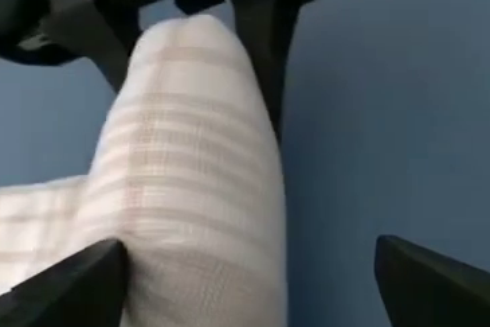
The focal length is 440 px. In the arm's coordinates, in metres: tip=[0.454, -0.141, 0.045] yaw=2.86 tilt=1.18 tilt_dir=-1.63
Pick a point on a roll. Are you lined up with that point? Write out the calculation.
Roll: pixel (202, 209)
Where the gripper would land if lowered straight down: (259, 263)
Error right in the picture ≈ -0.008 m
Error up in the picture ≈ 0.011 m
Picture right, in the arm's axes = (cos(yaw), sin(yaw)) = (cos(2.86), sin(2.86)) = (-0.961, 0.278)
Picture up, in the arm's axes = (-sin(yaw), cos(yaw)) = (-0.278, -0.961)
Move = error right × picture right + error up × picture up = -0.008 × (-0.961, 0.278) + 0.011 × (-0.278, -0.961) = (0.005, -0.013) m
Goal = tip + move = (0.454, -0.141) + (0.005, -0.013) = (0.459, -0.154) m
Distance to move = √(0.005² + (-0.013)²) = 0.014 m
Lined up (within 0.02 m)? 0.014 < 0.02, so yes
